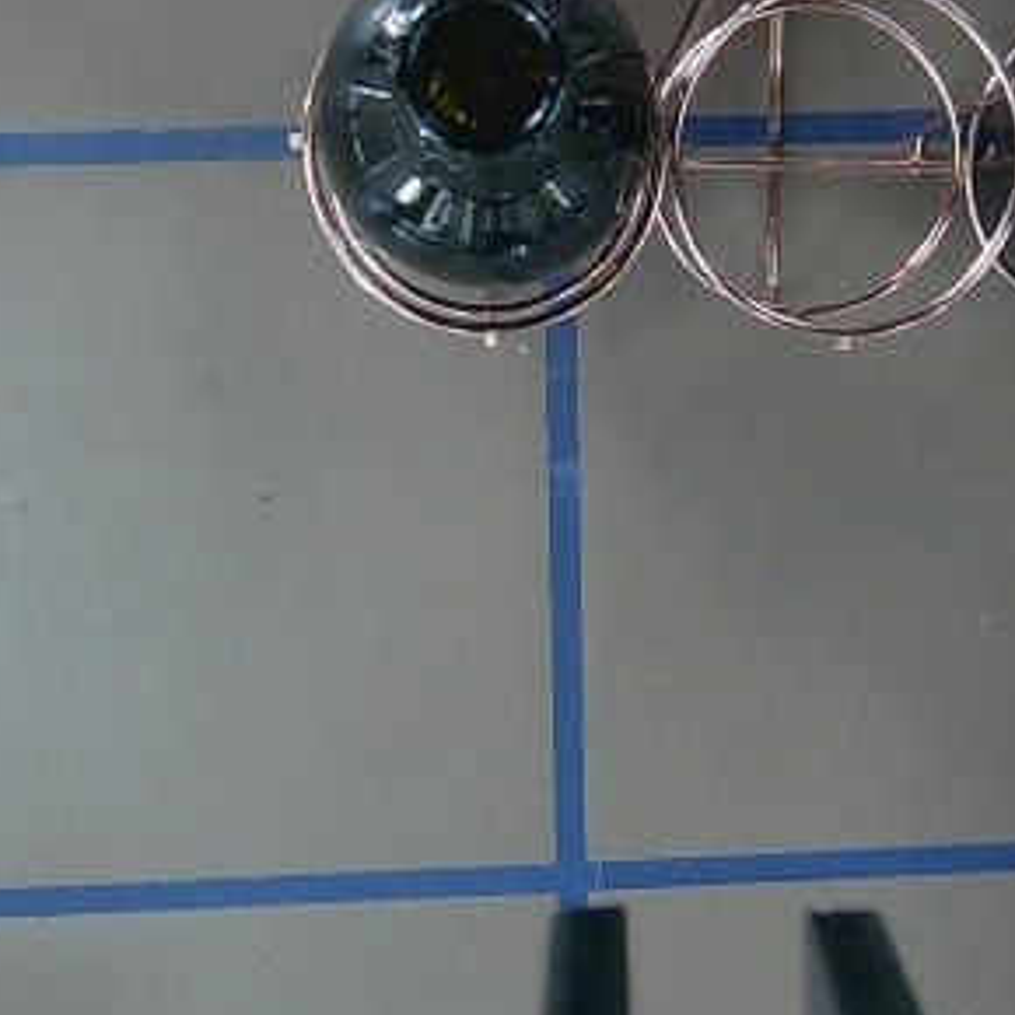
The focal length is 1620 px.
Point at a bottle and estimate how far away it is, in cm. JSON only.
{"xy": [484, 99], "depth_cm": 24.2}
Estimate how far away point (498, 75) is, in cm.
24.2
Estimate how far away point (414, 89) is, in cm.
24.2
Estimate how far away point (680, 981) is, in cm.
53.7
